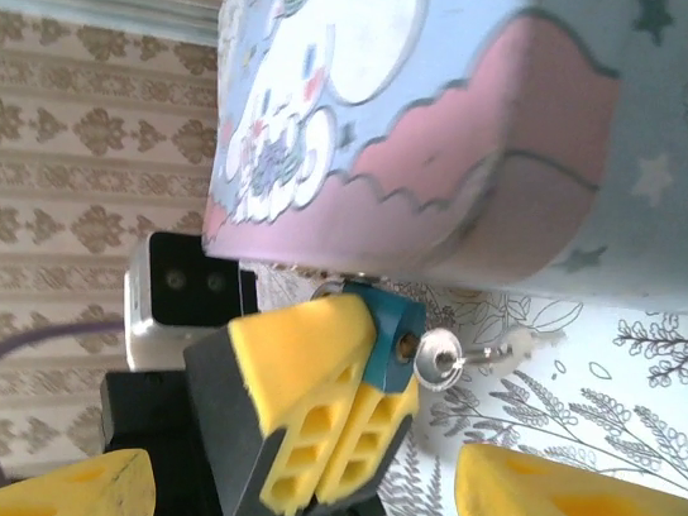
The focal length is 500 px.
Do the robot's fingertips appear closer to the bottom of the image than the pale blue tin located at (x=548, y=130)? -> yes
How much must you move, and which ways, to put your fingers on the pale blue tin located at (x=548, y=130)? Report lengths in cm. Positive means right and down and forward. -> (+2.7, -6.4, -1.3)
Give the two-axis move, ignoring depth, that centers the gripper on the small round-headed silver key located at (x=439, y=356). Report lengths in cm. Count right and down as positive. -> (+3.3, -0.6)
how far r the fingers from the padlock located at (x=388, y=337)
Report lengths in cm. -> 4.2
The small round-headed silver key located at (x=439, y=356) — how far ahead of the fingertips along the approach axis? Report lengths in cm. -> 3.0
